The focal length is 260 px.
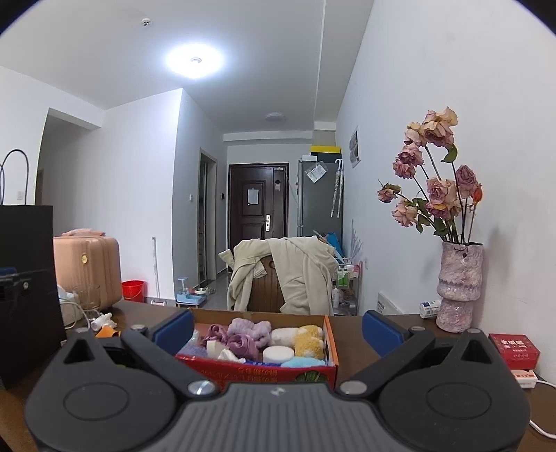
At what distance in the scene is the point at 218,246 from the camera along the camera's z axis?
15.244 feet

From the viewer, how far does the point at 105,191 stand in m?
2.83

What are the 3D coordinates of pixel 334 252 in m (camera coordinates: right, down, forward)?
(0.270, 0.012, 1.273)

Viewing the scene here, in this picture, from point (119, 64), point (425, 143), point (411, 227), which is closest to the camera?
point (425, 143)

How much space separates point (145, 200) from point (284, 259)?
2356mm

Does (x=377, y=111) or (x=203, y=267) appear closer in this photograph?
(x=377, y=111)

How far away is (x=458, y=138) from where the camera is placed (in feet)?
2.06

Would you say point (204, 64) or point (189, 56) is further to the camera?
point (204, 64)

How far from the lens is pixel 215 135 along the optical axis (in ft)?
13.52

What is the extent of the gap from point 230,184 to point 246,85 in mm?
2394

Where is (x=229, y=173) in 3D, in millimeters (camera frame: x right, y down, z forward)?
(-1010, -1533, 4908)

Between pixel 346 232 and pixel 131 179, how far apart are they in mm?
2719

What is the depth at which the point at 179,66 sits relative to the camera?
2.14 meters

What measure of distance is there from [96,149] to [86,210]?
87.8 cm

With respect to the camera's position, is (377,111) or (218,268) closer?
(377,111)

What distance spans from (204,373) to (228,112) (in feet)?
13.26

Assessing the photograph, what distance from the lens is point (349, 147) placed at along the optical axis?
2.54 meters

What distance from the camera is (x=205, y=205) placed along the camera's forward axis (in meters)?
4.09

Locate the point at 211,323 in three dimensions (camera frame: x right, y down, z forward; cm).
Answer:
(-16.4, 17.4, 59.0)

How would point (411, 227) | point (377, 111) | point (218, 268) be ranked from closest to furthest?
point (411, 227), point (377, 111), point (218, 268)

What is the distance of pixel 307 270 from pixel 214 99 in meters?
3.05

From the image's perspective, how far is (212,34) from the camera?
1665 mm

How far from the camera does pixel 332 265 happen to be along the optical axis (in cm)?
122.5
